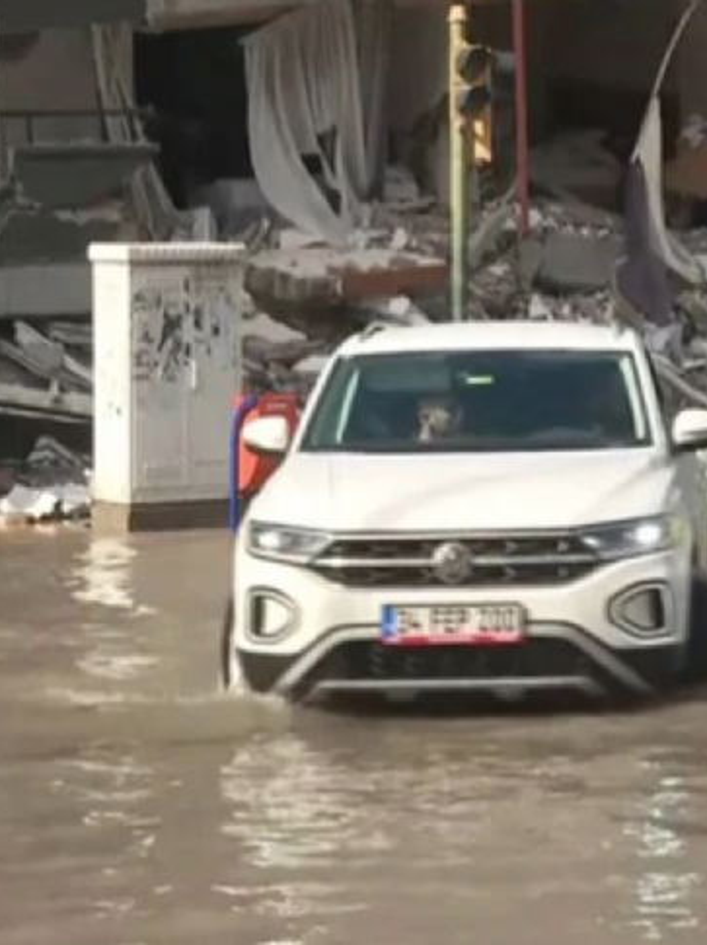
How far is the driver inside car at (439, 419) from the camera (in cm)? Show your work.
Edge pixels: (435, 395), (435, 442)
Actual size ≈ 20.2 cm
Apparent size = 442 - 395 = 47 px
Focal length ≈ 2980 px
Distance = focal length * actual size / apparent size = 2980 * 20.2 / 47 = 1280.8 cm
